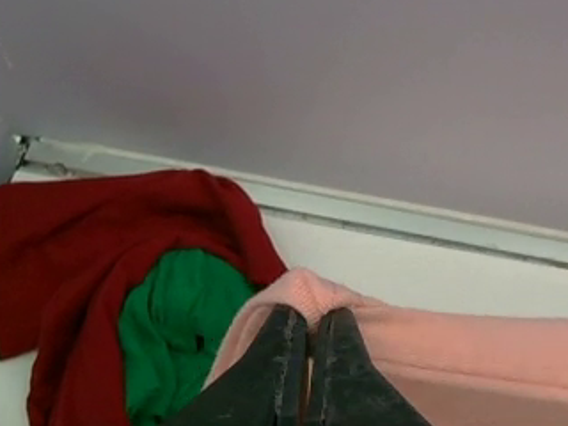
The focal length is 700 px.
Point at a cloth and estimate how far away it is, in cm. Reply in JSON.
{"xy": [178, 315], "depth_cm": 50.0}
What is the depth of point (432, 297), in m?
0.617
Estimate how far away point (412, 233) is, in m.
0.642
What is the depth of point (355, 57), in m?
0.492
